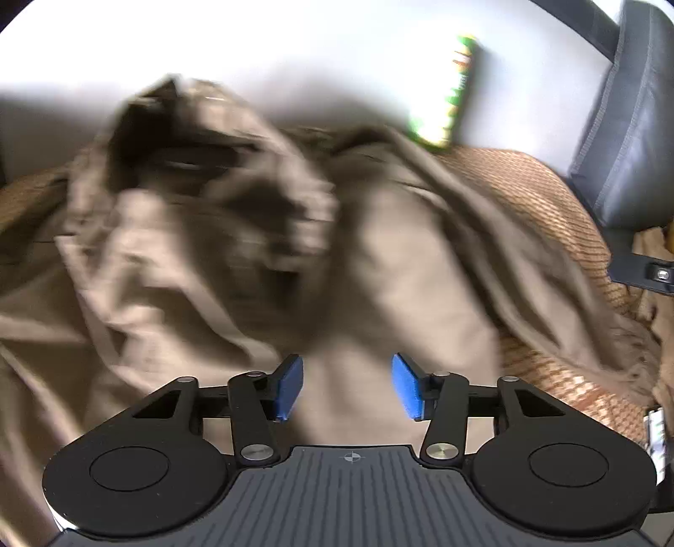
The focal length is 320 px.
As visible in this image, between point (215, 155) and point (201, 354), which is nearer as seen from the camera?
point (201, 354)

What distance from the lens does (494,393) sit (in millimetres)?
87

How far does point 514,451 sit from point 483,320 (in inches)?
8.09

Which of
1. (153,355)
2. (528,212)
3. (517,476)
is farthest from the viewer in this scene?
(528,212)

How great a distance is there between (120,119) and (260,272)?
0.209m

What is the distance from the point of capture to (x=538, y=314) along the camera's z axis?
28.1cm

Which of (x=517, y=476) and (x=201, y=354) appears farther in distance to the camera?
(x=201, y=354)

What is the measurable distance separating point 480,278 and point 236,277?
21.9 centimetres

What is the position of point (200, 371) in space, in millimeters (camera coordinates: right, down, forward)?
(-92, 51, 176)

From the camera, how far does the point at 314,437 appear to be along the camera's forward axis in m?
0.215

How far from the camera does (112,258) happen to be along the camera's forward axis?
0.634 feet

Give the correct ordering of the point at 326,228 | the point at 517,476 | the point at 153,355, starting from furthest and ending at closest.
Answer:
the point at 326,228
the point at 153,355
the point at 517,476

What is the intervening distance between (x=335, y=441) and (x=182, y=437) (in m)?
0.177

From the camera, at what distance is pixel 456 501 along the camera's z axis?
45mm

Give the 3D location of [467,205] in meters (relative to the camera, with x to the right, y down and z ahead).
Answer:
(0.141, -0.099, 0.339)

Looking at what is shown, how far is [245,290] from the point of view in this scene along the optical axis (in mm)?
213

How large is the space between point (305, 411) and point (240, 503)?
0.185 m

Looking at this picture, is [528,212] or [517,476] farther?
[528,212]

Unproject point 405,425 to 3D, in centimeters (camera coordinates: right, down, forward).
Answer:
(4.4, 10.3, 22.1)

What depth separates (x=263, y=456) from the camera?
0.192ft

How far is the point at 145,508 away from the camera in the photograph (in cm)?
3.7

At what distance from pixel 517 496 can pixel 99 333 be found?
26.5cm

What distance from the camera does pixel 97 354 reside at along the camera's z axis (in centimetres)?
18.2
